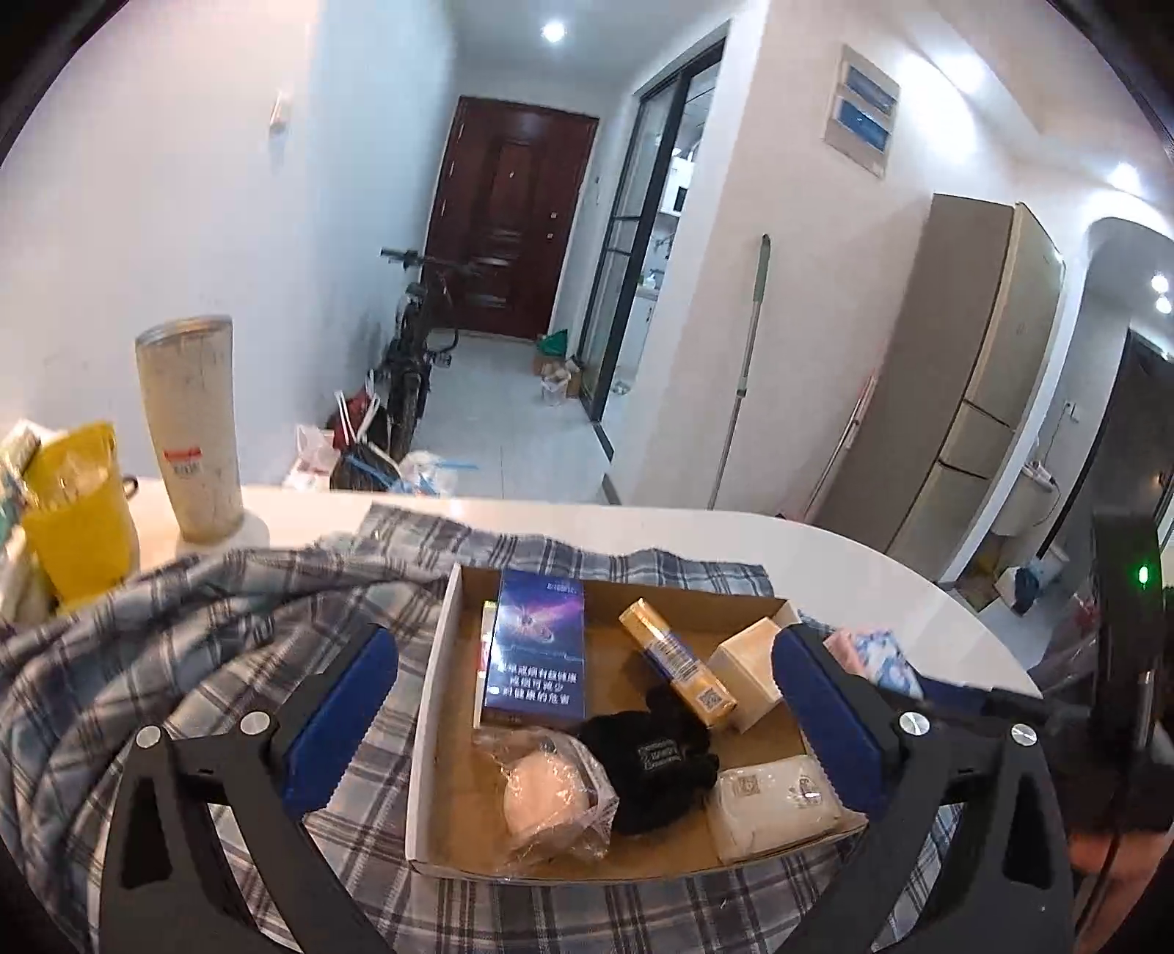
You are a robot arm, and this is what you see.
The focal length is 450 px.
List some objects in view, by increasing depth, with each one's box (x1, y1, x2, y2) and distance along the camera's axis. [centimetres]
1. shallow cardboard box: [406, 567, 865, 884], 16.7 cm
2. white tissue pack: [707, 755, 844, 864], 18.0 cm
3. blue cigarette box: [482, 570, 586, 729], 21.3 cm
4. black bicycle: [375, 249, 477, 462], 165.2 cm

